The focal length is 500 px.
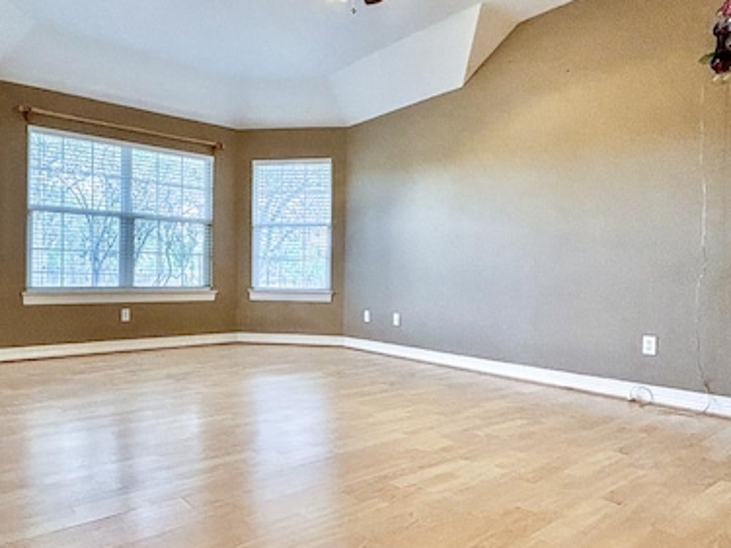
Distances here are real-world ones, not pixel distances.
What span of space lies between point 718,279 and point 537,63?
76.3 inches

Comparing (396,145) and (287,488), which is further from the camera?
(396,145)

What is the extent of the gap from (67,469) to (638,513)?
2.12 meters

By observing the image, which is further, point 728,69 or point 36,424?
point 728,69

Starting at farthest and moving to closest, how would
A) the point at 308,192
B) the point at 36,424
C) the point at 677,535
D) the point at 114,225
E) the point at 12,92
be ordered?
the point at 308,192 → the point at 114,225 → the point at 12,92 → the point at 36,424 → the point at 677,535

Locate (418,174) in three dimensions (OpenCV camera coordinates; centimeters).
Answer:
(44, -94, 487)

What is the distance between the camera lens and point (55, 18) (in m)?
3.55

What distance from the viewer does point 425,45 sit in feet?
14.1

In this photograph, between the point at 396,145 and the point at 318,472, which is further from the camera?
the point at 396,145

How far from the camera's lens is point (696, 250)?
331 cm

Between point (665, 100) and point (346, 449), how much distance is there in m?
2.90

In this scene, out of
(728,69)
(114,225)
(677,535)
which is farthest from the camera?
(114,225)

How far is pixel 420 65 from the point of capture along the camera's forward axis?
176 inches

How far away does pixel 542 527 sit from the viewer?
1.69 m

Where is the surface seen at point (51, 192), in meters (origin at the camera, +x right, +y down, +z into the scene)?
(-2.90, -0.75, 4.15)

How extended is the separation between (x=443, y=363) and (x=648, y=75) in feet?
8.47

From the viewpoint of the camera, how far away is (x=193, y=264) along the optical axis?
526cm

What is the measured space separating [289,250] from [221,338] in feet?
4.14

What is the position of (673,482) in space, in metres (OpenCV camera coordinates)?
(1.16, 0.82, 2.15)

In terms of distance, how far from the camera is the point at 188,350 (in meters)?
4.92

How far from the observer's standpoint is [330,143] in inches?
218

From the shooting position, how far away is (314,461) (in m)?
2.12

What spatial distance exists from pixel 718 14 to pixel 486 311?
2330 millimetres
